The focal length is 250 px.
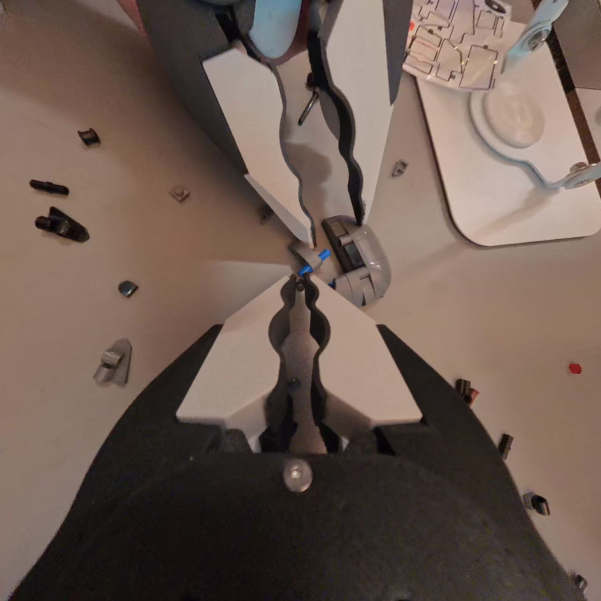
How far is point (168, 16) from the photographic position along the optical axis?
83mm

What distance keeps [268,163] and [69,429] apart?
16.5cm

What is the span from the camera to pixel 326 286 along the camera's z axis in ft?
0.391

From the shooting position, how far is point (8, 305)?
0.130m

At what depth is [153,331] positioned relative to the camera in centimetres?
14.3

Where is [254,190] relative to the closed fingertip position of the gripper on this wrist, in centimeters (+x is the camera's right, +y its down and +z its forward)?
(-3.2, -5.9, 1.8)

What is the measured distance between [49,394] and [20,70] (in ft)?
0.625

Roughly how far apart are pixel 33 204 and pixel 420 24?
33.1cm

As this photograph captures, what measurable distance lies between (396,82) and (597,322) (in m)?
0.262

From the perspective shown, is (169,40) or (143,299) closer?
(169,40)

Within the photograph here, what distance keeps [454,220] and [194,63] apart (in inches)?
7.60

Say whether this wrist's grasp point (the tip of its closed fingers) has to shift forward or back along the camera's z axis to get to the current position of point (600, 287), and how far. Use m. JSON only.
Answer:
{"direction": "forward", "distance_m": 0.071}

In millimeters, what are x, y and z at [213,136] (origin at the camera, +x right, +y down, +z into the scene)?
(-37, -70, 107)

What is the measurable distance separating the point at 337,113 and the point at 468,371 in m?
0.188

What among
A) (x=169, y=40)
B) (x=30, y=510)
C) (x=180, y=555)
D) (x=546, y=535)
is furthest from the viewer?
(x=546, y=535)

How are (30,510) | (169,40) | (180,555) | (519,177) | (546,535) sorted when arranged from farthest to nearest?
(519,177) → (546,535) → (30,510) → (169,40) → (180,555)

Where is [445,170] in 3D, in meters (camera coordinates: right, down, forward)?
(0.117, -0.106, 0.204)

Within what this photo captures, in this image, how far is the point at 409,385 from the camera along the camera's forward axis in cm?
7.2

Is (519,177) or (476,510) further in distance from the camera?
(519,177)

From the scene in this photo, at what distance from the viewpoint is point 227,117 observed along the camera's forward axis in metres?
0.104

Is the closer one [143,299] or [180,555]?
[180,555]

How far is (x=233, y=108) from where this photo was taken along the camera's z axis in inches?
4.03

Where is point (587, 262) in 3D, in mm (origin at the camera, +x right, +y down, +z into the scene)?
(255, -34, 225)

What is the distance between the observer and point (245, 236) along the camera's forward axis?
164 millimetres

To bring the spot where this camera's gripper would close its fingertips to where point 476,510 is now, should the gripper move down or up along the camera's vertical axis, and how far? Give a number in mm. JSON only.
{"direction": "down", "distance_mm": 52}

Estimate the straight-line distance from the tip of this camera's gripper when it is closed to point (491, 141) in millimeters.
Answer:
208

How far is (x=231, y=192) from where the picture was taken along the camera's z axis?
0.167 metres
